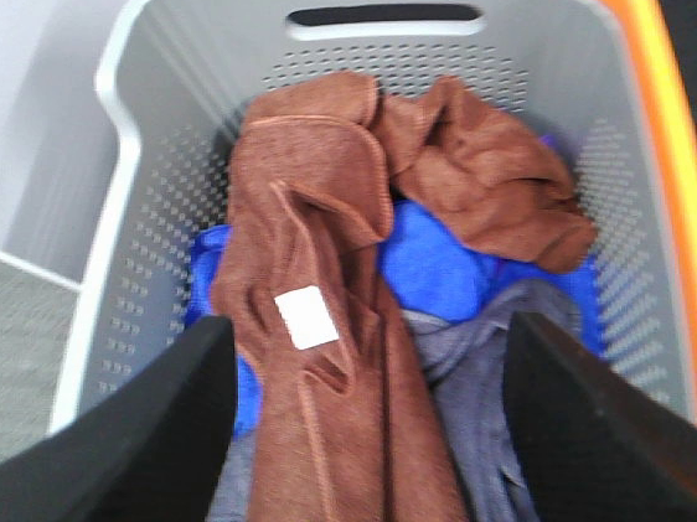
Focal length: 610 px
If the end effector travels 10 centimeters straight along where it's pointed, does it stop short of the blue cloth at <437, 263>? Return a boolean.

True

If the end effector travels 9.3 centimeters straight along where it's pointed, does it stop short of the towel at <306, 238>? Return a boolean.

True

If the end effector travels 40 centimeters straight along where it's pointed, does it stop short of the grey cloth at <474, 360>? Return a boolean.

False

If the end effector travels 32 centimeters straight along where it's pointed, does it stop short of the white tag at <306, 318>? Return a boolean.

False

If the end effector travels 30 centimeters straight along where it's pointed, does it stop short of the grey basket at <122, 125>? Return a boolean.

False

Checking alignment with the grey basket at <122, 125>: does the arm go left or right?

That's left.

